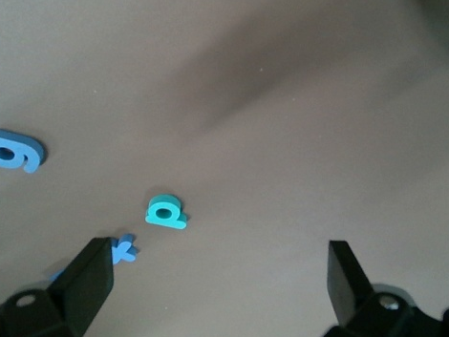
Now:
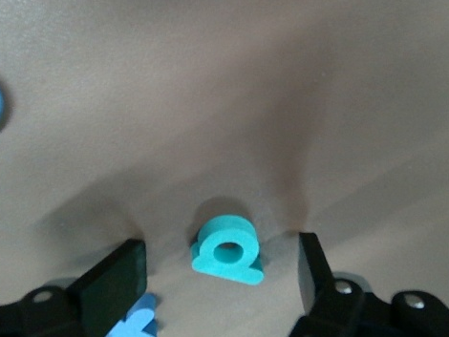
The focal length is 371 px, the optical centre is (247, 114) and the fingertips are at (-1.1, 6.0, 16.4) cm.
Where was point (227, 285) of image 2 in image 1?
[167, 229]
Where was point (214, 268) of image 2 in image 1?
[158, 221]
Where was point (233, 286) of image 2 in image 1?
[170, 230]
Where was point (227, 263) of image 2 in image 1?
[164, 219]
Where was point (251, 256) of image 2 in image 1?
[176, 214]
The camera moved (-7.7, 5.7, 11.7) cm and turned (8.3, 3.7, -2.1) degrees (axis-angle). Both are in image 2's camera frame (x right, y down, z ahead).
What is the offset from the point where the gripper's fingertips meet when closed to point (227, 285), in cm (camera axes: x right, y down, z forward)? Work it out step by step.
Same point in image 1: (167, 229)
Lens distortion: small
With the camera's turn undone = (167, 229) rotated by (-8.3, -3.7, 2.1) degrees = (130, 290)
Parallax in x = 130 - 227 = -97 px
Pixels from centre = 130 - 247 = -117 px
Depth = (focal length × move right - pixels from centre × move ahead) / parallax = (371 × (-7.7) - (-117) × 11.7) / (-97) = (-2856.7 - (-1368.9)) / (-97) = -1487.8 / (-97) = 15.3 cm
Right of the camera = (x - centre x) × depth / focal length = (227 - 247) × 15.3 / 371 = -0.8 cm
Down from the camera = (y - centre y) × depth / focal length = (285 - 114) × 15.3 / 371 = 7.1 cm
Offset = (right, down, depth) - fingertips = (-0.8, 7.1, 15.3) - (-1.1, 6.0, 16.4) = (0.3, 1.1, -1.1) cm
Between the fingers? maybe
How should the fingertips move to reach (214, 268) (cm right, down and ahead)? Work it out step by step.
Same point in image 1: (158, 221)
Lens distortion: small
With the camera's turn undone = (158, 221) rotated by (-8.3, -3.7, 2.1) degrees = (121, 281)
Parallax in x = 121 - 214 = -93 px
Pixels from centre = 121 - 247 = -126 px
Depth = (focal length × move right - pixels from centre × move ahead) / parallax = (371 × (-7.7) - (-126) × 11.7) / (-93) = (-2856.7 - (-1474.2)) / (-93) = -1382.5 / (-93) = 14.9 cm
Right of the camera = (x - centre x) × depth / focal length = (214 - 247) × 14.9 / 371 = -1.3 cm
Down from the camera = (y - centre y) × depth / focal length = (268 - 114) × 14.9 / 371 = 6.2 cm
Offset = (right, down, depth) - fingertips = (-1.3, 6.2, 14.9) - (-1.1, 6.0, 16.4) = (-0.2, 0.2, -1.5) cm
Between the fingers? yes
